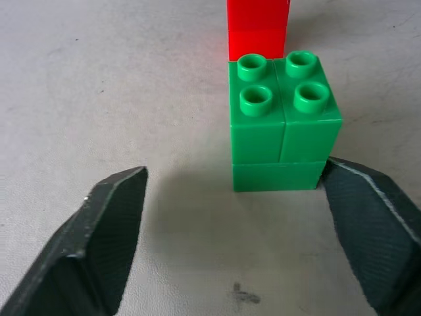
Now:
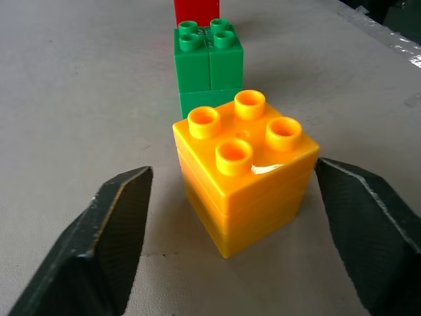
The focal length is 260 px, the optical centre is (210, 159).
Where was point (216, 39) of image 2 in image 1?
[300, 98]
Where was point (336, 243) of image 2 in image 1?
on the gripper
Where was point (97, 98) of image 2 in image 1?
[124, 136]
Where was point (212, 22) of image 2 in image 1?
[288, 60]
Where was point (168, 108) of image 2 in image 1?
[214, 164]
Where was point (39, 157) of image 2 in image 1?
[51, 231]
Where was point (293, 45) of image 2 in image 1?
[390, 59]
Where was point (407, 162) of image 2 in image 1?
out of view
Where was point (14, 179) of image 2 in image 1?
[20, 266]
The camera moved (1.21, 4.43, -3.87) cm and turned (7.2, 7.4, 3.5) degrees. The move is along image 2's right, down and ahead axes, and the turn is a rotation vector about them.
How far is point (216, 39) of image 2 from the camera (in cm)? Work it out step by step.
Match in image 1: (300, 98)
Lens distortion: small
Corrected for the turn = (300, 98) rotated by (-7.2, -7.4, -3.5) degrees = (260, 129)
Parallax in y = 129 - 39 = 90 px
Pixels from centre = 129 - 159 = -30 px
Depth = (focal length * move down - pixels from centre * move ahead) / parallax = (260 * 4.43 - (-30) * (-3.87)) / 90 = (1151.8 - 116.1) / 90 = 1035.7 / 90 = 11.5 cm
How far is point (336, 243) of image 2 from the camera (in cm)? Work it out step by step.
Match in image 1: it moves with the camera, so can't triangulate
Depth ≈ 8.5 cm
